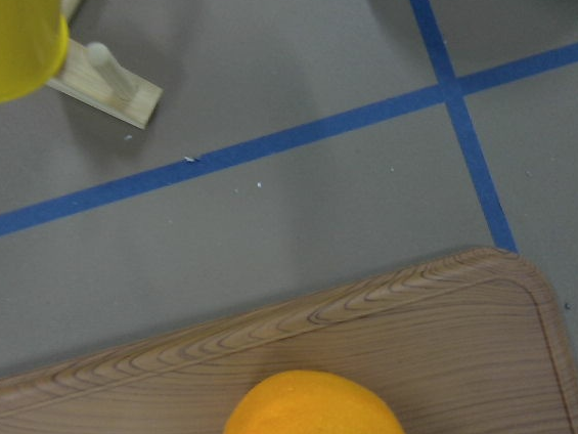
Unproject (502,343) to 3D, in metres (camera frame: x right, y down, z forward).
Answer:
(0.097, 0.057, 0.216)

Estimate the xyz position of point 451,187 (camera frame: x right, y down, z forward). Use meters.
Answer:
(0.080, -0.014, 0.234)

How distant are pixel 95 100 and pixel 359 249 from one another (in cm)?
13.7

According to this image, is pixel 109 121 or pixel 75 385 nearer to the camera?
pixel 75 385

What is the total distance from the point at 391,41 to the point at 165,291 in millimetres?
165

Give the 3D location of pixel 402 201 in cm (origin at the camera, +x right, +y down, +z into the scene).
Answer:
(5.5, -0.8, 23.2)

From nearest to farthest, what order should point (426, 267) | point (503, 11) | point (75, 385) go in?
point (75, 385), point (426, 267), point (503, 11)

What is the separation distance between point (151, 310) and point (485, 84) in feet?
0.645

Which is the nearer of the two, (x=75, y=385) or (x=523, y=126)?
(x=75, y=385)

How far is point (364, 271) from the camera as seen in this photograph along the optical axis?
0.227 metres

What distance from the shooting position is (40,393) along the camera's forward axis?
198 mm

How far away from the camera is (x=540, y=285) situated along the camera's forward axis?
0.725ft

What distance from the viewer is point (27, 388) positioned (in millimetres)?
198

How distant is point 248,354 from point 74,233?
0.098 m

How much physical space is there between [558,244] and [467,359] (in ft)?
0.250

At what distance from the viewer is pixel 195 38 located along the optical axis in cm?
23.2

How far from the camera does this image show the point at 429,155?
0.771 ft

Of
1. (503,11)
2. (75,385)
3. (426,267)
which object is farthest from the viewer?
(503,11)

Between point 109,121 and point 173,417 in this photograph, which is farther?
point 109,121

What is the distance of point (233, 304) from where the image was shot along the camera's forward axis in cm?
22.0

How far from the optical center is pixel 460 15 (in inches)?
9.59

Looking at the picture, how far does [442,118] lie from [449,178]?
0.030 metres

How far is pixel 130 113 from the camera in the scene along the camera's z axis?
20.9cm
